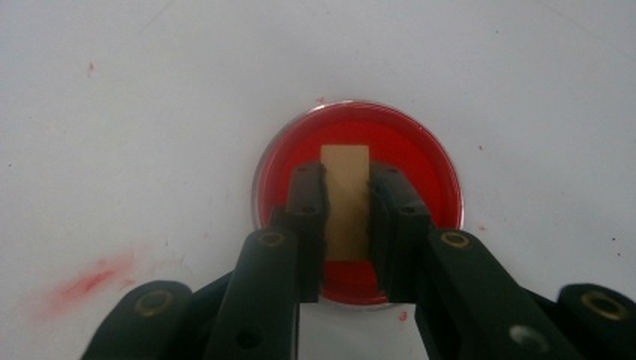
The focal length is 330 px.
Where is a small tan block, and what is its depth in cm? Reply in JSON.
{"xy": [345, 203], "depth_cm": 9.9}
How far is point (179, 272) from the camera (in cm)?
12.4
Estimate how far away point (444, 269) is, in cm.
6.4
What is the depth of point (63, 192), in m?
0.13
